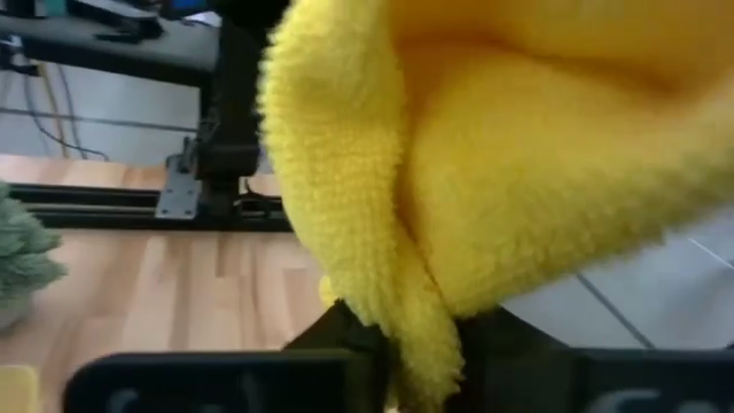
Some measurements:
<question>whats the distance gripper tips -> the yellow towel at pixel (427, 333)</question>
<answer>4.0 centimetres</answer>
